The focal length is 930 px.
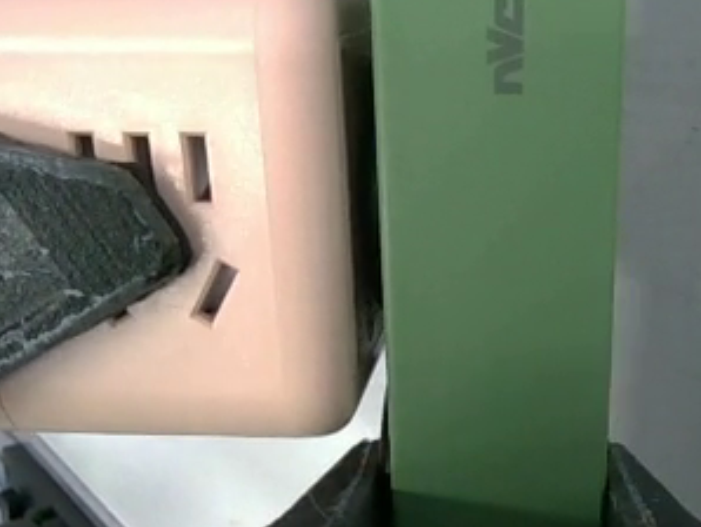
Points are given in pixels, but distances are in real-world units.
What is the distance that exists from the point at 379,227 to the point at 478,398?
26 millimetres

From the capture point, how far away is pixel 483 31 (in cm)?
10.5

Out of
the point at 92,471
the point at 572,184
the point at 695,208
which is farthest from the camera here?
the point at 92,471

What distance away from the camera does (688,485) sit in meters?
0.158

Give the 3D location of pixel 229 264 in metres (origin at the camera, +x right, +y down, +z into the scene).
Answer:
(-0.014, 0.000, 0.114)

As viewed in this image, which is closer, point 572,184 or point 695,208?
point 572,184

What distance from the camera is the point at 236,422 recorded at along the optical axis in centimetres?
11.9

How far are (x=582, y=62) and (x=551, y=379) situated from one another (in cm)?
3.8

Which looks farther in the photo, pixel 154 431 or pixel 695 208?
pixel 695 208

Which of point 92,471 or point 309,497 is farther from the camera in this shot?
point 92,471

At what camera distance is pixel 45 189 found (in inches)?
4.13

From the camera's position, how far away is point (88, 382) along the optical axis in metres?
0.119

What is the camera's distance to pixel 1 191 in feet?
0.346

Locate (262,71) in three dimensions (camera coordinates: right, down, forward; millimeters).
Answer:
(-9, -21, 107)

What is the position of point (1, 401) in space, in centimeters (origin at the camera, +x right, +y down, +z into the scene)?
(-4.3, 1.7, 12.1)

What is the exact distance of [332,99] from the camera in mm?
110

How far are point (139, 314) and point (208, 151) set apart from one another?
22mm

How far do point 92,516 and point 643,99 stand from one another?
393 mm

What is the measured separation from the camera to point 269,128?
10.9cm

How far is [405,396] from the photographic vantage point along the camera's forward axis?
4.65 inches

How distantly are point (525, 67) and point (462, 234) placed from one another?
0.021 m

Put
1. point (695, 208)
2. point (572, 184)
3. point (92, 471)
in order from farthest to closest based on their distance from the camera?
point (92, 471) > point (695, 208) > point (572, 184)

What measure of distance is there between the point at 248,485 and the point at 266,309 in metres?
0.217
